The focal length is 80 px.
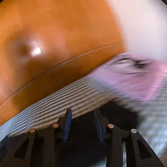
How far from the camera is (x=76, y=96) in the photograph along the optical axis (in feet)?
1.179

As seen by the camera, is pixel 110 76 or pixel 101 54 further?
pixel 101 54

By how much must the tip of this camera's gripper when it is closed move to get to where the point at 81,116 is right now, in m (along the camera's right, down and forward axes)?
(-0.007, 0.061, 0.116)

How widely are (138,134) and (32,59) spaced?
1.850ft

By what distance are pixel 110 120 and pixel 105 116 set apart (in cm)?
2.3

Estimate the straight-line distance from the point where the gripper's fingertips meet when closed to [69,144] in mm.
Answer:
124

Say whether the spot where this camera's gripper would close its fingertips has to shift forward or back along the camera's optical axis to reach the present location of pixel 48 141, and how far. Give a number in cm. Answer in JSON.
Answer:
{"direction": "back", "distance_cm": 7.9}

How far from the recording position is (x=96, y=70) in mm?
452

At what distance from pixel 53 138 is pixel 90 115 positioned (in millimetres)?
195

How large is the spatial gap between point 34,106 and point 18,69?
0.269 metres

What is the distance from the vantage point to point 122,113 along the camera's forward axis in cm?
20.1

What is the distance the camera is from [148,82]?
206mm

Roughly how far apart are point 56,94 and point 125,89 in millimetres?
365

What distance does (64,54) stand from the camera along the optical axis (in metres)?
0.490

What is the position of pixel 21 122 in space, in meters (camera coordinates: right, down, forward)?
(-0.336, 0.201, 0.291)

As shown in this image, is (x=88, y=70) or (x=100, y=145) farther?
(x=88, y=70)

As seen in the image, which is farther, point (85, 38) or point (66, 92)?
point (85, 38)

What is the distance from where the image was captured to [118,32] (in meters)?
0.579

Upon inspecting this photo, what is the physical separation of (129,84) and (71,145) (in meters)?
0.269

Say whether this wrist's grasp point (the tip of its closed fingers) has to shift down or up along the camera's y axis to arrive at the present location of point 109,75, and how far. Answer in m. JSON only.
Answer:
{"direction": "up", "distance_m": 0.080}

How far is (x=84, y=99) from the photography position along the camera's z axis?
12.72 inches

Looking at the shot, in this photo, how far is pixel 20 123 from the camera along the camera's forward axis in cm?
28.0

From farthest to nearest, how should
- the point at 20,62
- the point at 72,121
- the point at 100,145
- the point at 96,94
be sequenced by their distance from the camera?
the point at 20,62 → the point at 96,94 → the point at 72,121 → the point at 100,145

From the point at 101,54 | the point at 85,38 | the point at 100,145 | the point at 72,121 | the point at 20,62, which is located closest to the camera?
the point at 100,145

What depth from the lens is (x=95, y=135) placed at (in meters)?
0.167

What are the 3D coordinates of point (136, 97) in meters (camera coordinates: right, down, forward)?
(0.163, 0.041, 0.202)

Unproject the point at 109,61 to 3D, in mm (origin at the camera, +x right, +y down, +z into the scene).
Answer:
(167, -145, 475)
